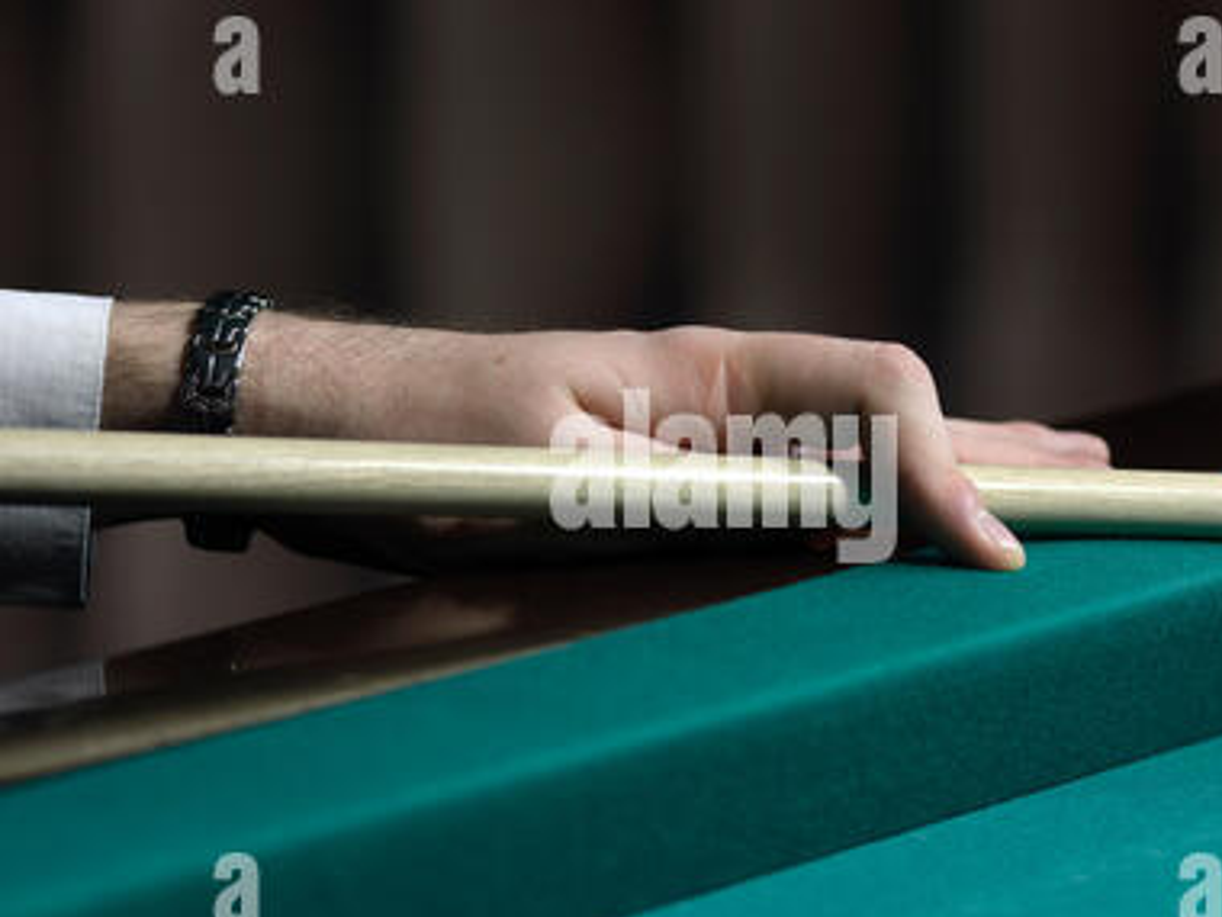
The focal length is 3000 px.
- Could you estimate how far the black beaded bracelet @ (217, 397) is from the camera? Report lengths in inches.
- It's about 27.8 in away.
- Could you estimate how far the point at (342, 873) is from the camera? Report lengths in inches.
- It's about 20.5 in away.
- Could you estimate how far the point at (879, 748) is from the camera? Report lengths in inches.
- It's about 22.6 in away.
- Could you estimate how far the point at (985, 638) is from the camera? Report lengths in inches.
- It's about 23.2 in away.
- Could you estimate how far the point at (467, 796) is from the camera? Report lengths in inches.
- It's about 20.9 in away.
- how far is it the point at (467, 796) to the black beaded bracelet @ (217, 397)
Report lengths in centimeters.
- My estimate is 20.6 cm.
